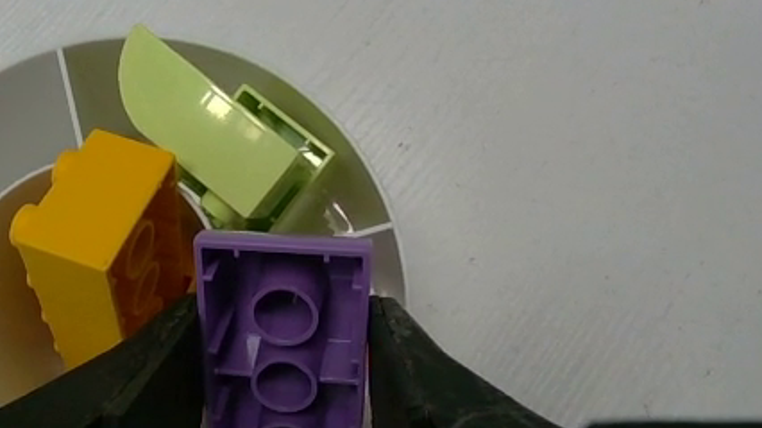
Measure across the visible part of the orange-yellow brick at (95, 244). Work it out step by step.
Real size ≈ 3.3 cm
Edges: (26, 273), (177, 210)
Size in the image = sqrt((177 - 26)^2 + (273 - 210)^2) = 164 px
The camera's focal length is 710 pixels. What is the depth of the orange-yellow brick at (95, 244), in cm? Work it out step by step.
Depth = focal length * real size / size in the image = 710 * 3.3 / 164 = 14.3 cm
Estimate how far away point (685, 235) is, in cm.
27.4
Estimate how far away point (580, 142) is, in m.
0.28
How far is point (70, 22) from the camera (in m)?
0.30
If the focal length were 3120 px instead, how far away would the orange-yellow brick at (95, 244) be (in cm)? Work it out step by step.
Depth = focal length * real size / size in the image = 3120 * 3.3 / 164 = 62.8 cm
